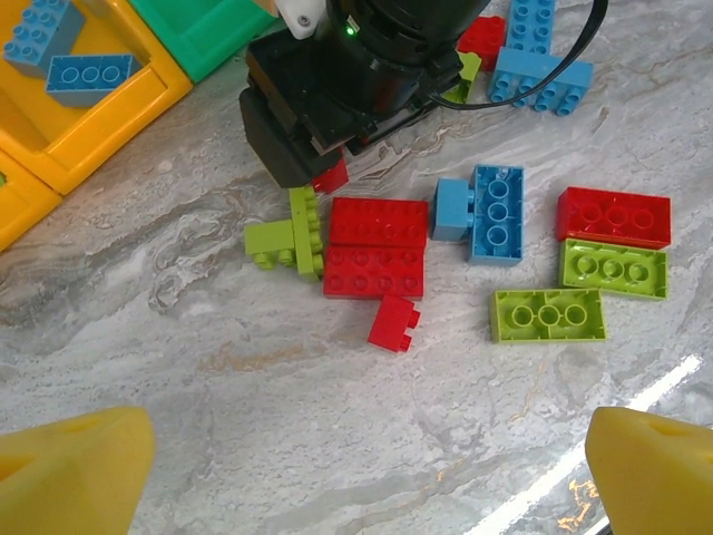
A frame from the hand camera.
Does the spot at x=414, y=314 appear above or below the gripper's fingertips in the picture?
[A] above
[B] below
A

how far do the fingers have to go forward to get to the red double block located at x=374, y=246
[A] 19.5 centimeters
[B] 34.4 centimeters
A

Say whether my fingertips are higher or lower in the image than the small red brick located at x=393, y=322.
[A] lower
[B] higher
A

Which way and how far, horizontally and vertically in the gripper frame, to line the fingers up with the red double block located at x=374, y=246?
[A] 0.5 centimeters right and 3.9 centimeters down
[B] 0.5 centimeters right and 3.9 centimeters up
A

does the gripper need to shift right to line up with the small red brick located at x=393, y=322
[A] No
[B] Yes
B

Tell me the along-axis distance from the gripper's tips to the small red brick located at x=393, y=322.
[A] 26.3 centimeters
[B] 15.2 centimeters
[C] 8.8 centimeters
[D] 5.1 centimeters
B

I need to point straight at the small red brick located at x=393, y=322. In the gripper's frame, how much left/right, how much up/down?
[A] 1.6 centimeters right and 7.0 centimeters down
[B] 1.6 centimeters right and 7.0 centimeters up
A

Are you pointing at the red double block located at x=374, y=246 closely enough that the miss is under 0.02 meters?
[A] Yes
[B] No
B

